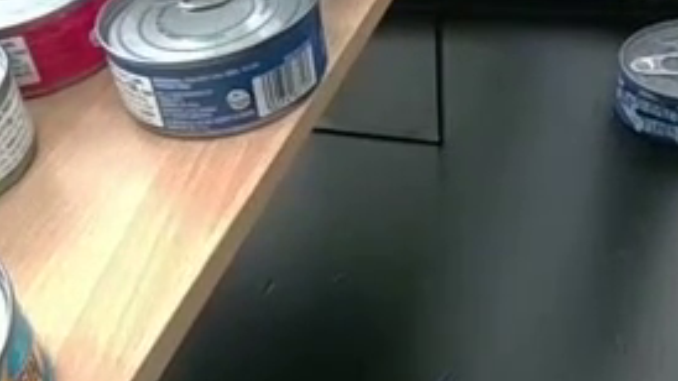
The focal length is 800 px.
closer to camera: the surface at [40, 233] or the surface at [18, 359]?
Looking at the surface at [40, 233] and the surface at [18, 359], the camera sits closer to the surface at [18, 359].
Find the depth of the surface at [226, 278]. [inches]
In this image, the depth of the surface at [226, 278] is roughly 17.6 inches.
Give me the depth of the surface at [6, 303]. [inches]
The z-distance from the camera to the surface at [6, 303] is 7.6 inches.
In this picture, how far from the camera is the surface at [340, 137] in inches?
The estimated depth of the surface at [340, 137] from the camera is 21.2 inches.
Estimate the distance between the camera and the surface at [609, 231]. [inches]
The depth of the surface at [609, 231] is 17.5 inches.
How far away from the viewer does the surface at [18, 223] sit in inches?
The range from the camera to the surface at [18, 223] is 10.6 inches.
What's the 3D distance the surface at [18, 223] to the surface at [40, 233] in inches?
The Euclidean distance from the surface at [18, 223] to the surface at [40, 233] measures 0.4 inches.
